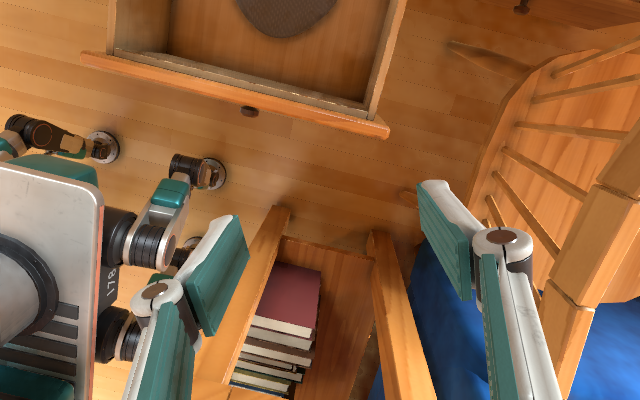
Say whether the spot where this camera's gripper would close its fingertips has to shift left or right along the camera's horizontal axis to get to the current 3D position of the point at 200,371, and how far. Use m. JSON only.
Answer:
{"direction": "left", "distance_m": 0.166}

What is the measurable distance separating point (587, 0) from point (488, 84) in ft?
1.087

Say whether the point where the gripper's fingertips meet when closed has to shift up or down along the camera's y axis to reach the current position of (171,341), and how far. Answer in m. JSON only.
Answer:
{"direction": "down", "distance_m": 0.024}

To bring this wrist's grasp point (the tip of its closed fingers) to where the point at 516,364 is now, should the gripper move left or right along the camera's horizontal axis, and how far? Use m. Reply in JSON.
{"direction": "right", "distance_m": 0.035}

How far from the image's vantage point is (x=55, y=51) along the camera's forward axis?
1.077 m

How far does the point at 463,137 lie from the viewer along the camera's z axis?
3.553 ft

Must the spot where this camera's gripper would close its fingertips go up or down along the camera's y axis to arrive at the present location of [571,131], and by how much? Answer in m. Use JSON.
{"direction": "up", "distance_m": 0.086}

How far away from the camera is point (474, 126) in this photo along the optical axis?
1.072m

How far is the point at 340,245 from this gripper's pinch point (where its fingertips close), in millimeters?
1045

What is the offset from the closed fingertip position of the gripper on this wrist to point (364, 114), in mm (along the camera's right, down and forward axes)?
(59, -137, 375)

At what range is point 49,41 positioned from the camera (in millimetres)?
1069

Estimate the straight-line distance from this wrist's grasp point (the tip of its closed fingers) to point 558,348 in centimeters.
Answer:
24.7

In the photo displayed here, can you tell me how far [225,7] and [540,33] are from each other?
80.1cm

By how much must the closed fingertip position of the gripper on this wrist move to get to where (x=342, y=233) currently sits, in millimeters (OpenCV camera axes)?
(65, 87, 1022)

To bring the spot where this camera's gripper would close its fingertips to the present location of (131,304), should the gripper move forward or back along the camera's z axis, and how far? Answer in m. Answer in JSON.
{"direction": "back", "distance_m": 0.046}

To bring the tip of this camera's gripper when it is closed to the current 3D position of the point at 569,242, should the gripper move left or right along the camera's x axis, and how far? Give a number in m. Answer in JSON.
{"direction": "right", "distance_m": 0.196}

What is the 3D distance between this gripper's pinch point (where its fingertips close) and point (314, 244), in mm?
840

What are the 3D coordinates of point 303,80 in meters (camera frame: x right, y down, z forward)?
(-0.030, -0.216, 0.700)

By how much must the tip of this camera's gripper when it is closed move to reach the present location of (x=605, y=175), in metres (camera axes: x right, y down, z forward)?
(0.210, -0.034, 0.119)

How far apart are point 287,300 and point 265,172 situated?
43.1 centimetres
